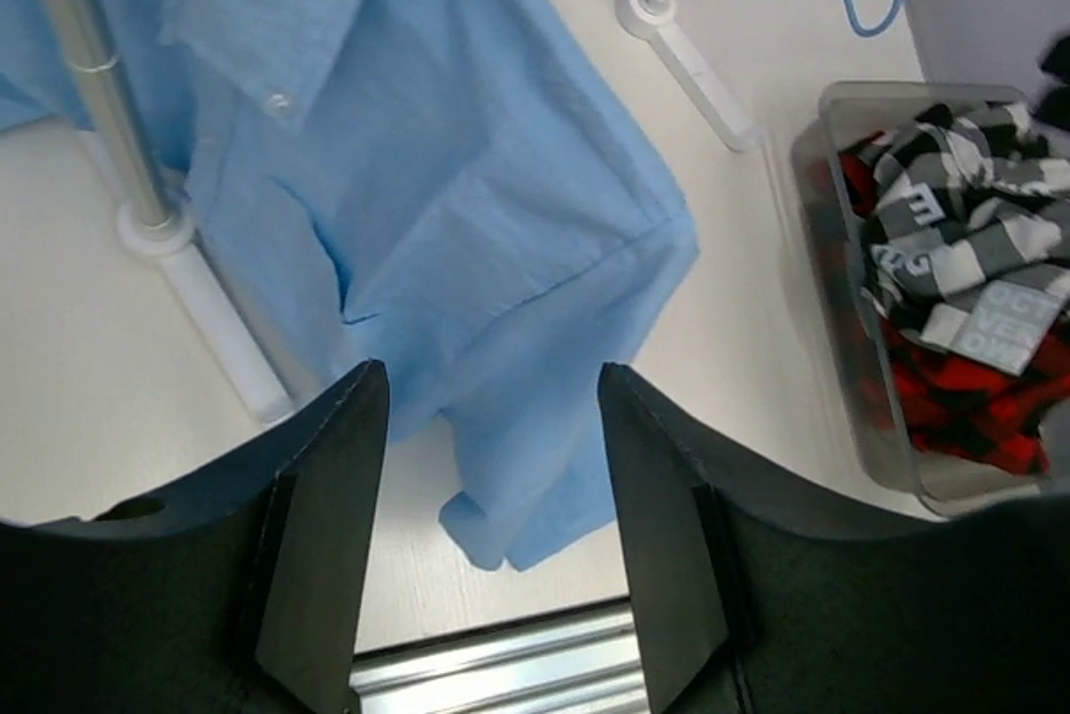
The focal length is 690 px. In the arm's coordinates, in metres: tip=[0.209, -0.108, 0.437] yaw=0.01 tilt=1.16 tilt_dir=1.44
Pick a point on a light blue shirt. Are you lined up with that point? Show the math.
Light blue shirt: pixel (426, 190)
Going straight down, the gripper lands at: (335, 456)
Offset right in the picture ≈ 0.001 m
Offset up in the picture ≈ 0.088 m
Picture right, in the arm's axes = (cos(yaw), sin(yaw)) = (cos(0.01), sin(0.01)) = (1.000, 0.010)
Picture up, in the arm's axes = (-sin(yaw), cos(yaw)) = (-0.010, 1.000)
Move = offset right × picture right + offset up × picture up = 0.001 × (1.000, 0.010) + 0.088 × (-0.010, 1.000) = (0.000, 0.088) m
Goal = tip + move = (0.209, -0.108) + (0.000, 0.088) = (0.209, -0.020) m
Distance to move = √(0.000² + 0.088²) = 0.088 m
Lined up (within 0.02 m)? 0.088 ≥ 0.02, so no
